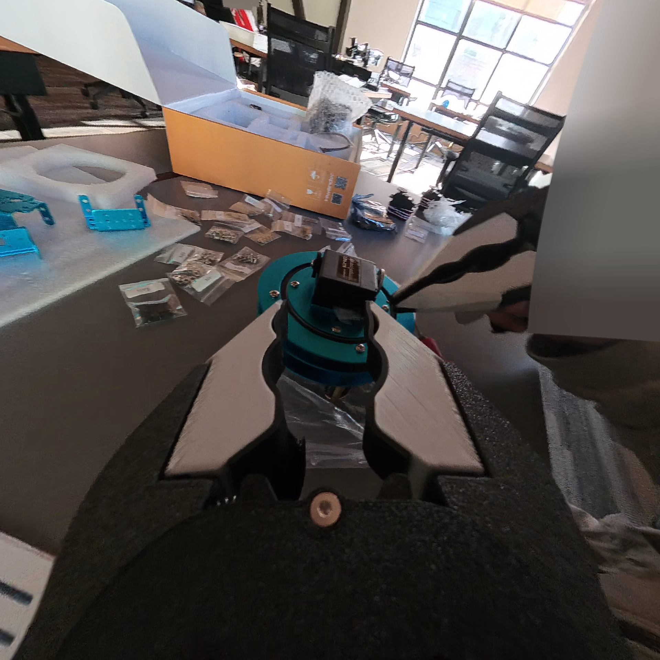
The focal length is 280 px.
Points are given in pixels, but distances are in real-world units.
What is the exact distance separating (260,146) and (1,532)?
18.01 inches

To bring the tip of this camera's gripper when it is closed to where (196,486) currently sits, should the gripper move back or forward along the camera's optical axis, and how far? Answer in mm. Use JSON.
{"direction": "back", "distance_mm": 94}

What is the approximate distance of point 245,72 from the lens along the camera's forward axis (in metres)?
3.241

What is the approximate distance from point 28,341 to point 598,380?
46.3 cm

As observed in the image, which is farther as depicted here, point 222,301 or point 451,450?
point 222,301

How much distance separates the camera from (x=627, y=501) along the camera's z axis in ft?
3.422

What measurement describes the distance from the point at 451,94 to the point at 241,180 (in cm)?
526.2

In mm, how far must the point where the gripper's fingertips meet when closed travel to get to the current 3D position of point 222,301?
167

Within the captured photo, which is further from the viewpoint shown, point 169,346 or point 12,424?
point 169,346

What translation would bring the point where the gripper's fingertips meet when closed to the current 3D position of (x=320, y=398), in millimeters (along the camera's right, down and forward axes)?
(-8, 71, 77)

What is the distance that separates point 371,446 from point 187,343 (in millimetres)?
210

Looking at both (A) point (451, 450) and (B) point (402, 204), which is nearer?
(A) point (451, 450)

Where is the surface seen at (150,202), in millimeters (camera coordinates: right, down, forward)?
(-219, -156, 337)

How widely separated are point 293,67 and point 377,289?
94.20 inches

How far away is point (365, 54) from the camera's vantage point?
3.294 meters

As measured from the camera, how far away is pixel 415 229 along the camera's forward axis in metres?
0.522

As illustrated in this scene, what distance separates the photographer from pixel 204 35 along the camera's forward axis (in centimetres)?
55.8

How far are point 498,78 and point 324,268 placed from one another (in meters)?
6.624

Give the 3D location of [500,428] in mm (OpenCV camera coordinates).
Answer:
(44, 25, 71)

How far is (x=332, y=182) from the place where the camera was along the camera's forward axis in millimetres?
427

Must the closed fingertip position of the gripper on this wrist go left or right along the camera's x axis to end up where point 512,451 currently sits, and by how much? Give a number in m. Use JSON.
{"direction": "right", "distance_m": 0.044}

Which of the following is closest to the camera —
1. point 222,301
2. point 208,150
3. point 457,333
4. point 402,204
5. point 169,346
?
point 169,346

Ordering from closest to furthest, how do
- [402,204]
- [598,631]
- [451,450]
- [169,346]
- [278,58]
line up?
[598,631]
[451,450]
[169,346]
[402,204]
[278,58]

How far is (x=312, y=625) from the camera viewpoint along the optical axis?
0.039 meters

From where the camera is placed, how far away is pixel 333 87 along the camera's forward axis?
574 millimetres

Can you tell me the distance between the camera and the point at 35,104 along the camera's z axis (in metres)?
2.294

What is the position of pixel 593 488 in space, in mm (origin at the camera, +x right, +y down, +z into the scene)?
(1062, 637, 1114)
